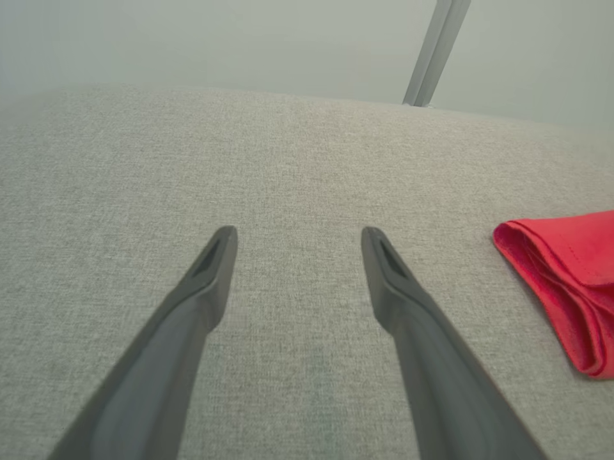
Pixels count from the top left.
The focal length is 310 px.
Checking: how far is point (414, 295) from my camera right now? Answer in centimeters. 7.9
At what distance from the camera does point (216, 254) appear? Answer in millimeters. 92
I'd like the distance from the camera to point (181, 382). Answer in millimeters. 69
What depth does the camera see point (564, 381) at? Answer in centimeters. 15.6
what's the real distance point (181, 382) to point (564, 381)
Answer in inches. 7.2
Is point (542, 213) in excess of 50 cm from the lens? no
